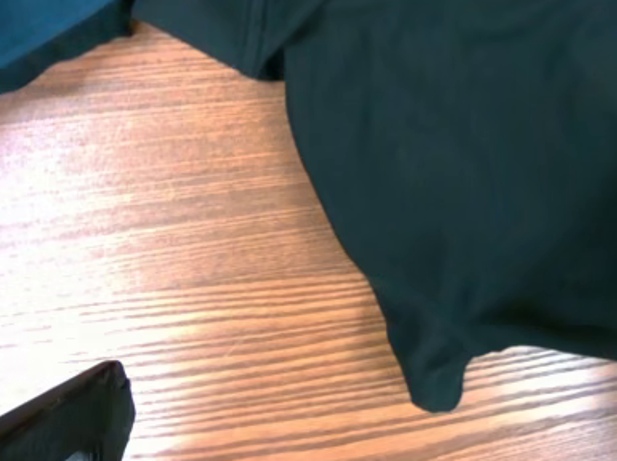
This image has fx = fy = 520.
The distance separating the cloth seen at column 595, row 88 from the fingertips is 11.9 in.
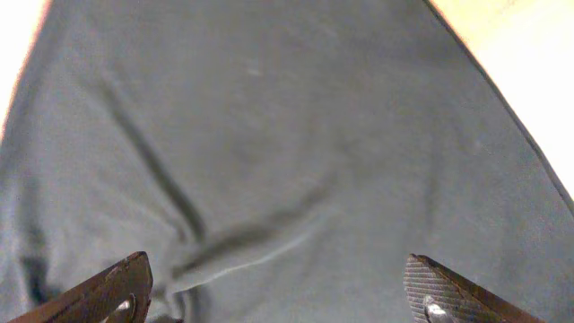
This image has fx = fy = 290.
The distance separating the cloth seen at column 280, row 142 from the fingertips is 5.2 in.
